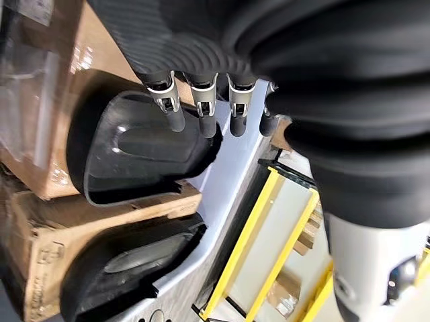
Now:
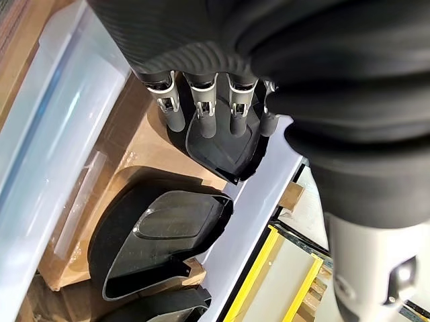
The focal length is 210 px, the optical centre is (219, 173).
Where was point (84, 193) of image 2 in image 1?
[48, 100]
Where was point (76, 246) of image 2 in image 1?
[52, 155]
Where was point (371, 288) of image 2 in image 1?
on the gripper
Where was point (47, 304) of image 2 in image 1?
[39, 211]
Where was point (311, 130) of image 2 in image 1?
on the gripper
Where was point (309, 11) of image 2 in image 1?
on the gripper
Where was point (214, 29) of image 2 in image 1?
on the gripper
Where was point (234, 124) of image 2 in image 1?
on the gripper
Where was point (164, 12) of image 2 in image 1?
on the gripper
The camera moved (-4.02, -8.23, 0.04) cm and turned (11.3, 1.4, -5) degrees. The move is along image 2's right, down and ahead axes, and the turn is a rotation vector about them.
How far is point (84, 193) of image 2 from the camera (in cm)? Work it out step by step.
Match in image 1: (48, 100)
Lens distortion: small
Corrected for the turn = (48, 100) rotated by (-11.3, -1.4, 5) degrees = (54, 129)
Disparity in y = 129 − 193 = -64 px
Pixels from centre = 129 − 173 = -44 px
Depth = (focal length × move down − pixels from centre × move ahead) ÷ disparity = (210 × (-8.23) − (-44) × 0.04) ÷ (-64) = (-1728.3 − (-1.76)) ÷ (-64) = -1726.54 ÷ (-64) = 27.0 cm
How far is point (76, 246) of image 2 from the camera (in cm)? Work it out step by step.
Match in image 1: (52, 155)
Lens distortion: small
Corrected for the turn = (52, 155) rotated by (-11.3, -1.4, 5) degrees = (45, 182)
Disparity in y = 182 − 246 = -64 px
Pixels from centre = 182 − 173 = 9 px
Depth = (focal length × move down − pixels from centre × move ahead) ÷ disparity = (210 × (-8.23) − 9 × 0.04) ÷ (-64) = (-1728.3 − 0.36) ÷ (-64) = -1728.66 ÷ (-64) = 27.0 cm
